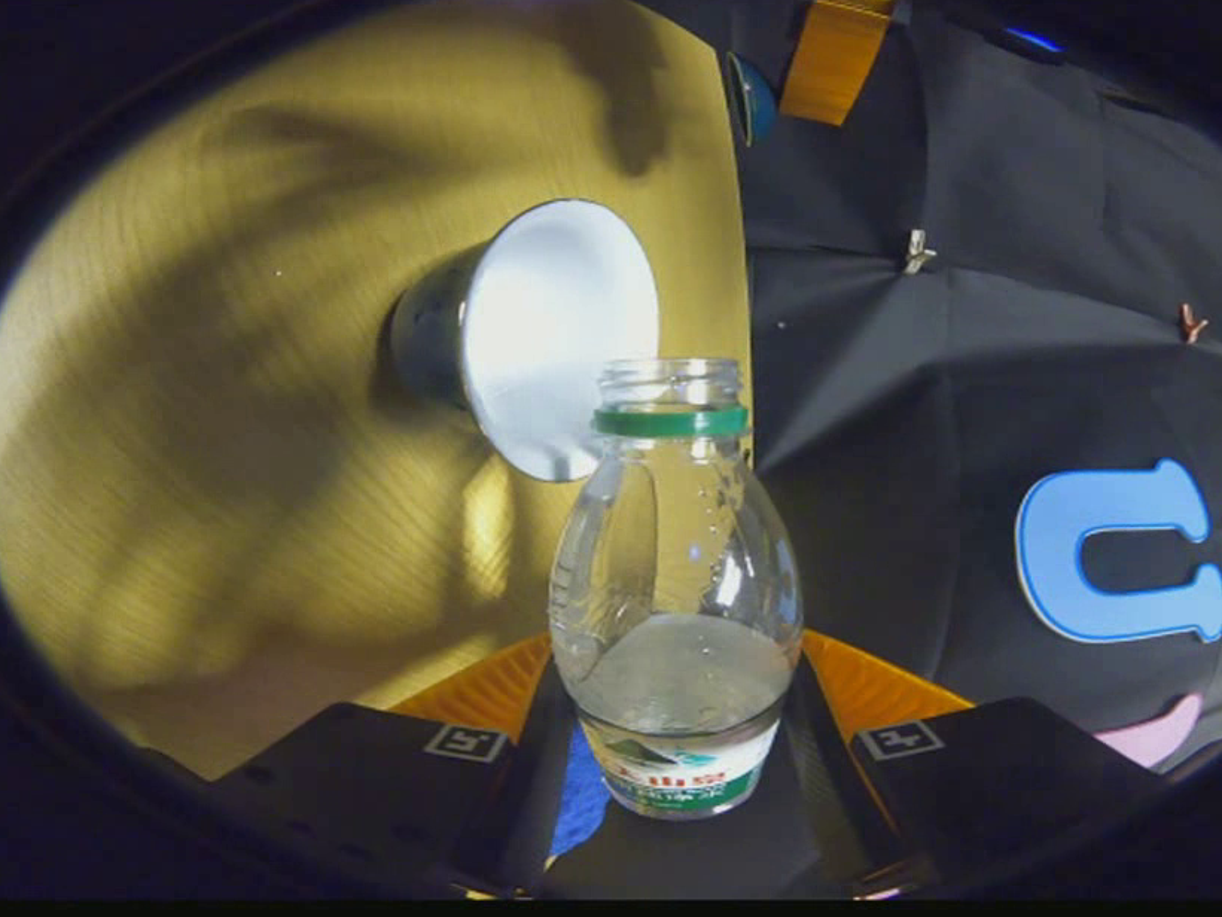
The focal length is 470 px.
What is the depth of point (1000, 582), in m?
0.416
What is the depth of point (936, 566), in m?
0.456
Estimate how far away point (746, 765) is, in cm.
11.3
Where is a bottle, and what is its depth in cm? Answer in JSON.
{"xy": [677, 576], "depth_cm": 9.9}
